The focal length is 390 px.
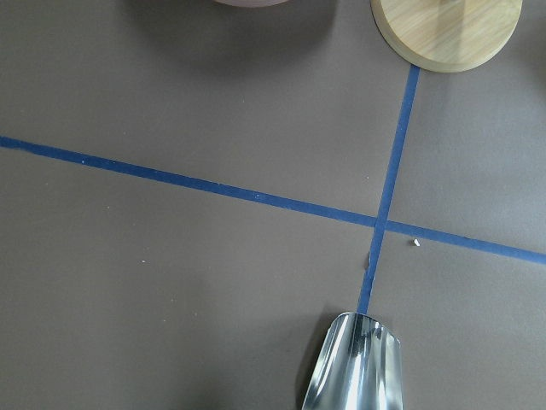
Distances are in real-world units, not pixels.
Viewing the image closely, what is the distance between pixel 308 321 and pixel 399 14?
0.305m

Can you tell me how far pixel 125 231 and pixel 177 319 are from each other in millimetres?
96

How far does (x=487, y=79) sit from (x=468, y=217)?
5.49 inches

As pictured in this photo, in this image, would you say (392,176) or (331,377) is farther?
(392,176)

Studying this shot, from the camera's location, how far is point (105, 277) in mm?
366

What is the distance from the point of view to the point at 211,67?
37.3 cm

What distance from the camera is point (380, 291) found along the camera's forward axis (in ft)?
1.263

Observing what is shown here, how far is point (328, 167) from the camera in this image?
381mm

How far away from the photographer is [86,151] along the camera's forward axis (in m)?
0.365

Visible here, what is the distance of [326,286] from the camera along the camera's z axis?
1.251 ft

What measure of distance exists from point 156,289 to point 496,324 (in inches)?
13.21

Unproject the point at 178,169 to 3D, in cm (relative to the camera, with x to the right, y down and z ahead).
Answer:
(-9.0, -3.2, 37.1)

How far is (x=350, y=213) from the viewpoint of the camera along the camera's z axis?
1.256 ft

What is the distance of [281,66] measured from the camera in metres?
0.378

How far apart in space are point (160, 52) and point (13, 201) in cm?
19.3

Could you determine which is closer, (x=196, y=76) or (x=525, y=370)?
(x=196, y=76)

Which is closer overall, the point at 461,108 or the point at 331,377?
the point at 331,377

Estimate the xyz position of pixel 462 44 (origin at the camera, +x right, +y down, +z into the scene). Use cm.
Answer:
(18.1, -15.3, 37.9)

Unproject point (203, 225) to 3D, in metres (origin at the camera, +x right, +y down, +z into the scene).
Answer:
(-0.067, 0.021, 0.373)

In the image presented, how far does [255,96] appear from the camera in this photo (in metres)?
0.376

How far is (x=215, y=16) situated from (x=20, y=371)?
376 millimetres
